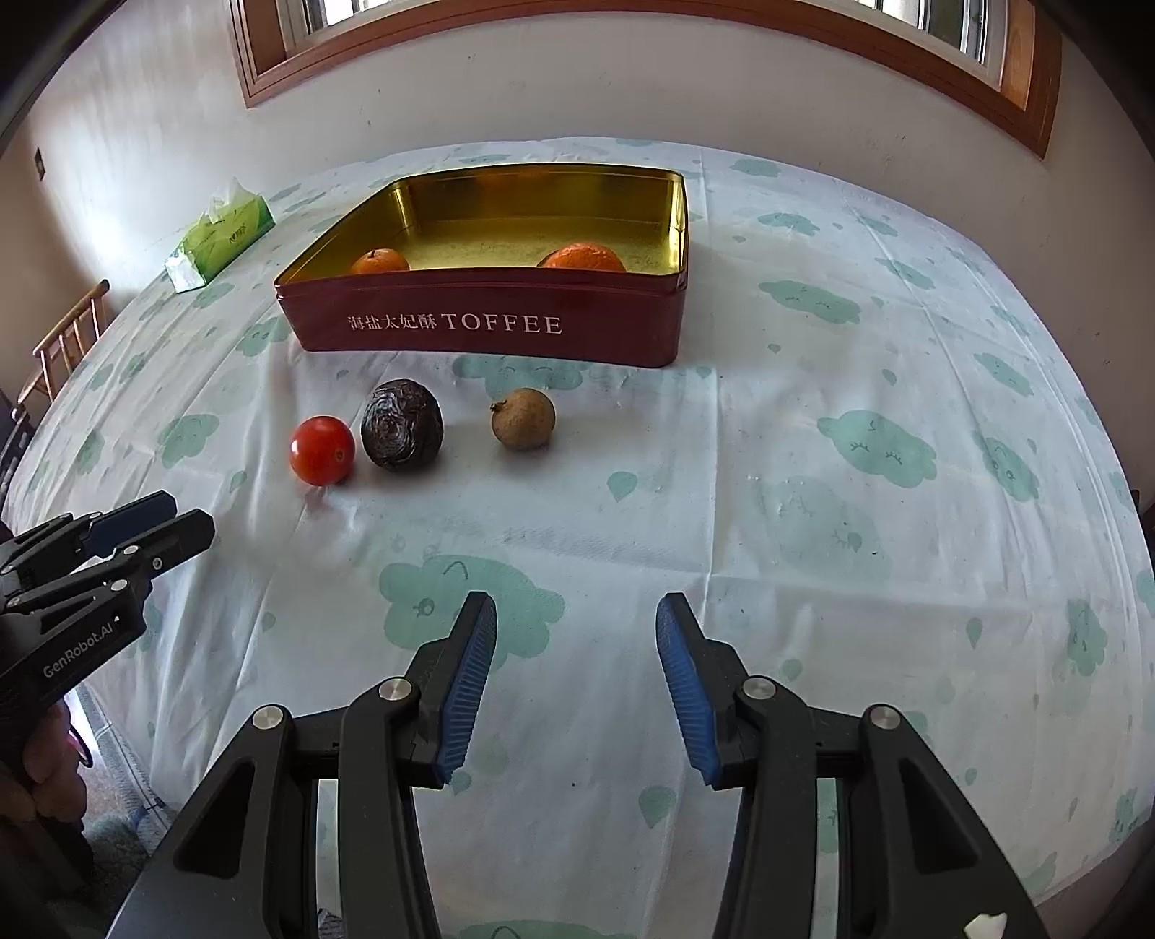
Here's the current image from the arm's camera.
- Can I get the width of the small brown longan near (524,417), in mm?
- 26 mm
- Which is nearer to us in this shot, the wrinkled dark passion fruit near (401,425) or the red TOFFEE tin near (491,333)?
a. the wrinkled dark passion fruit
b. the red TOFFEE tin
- a.
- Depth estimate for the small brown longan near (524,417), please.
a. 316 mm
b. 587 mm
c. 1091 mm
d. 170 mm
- d.
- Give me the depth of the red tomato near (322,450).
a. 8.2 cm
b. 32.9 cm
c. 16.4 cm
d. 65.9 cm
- c.
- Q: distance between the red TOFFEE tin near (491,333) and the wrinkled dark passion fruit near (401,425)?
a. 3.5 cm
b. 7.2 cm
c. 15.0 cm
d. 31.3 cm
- b.
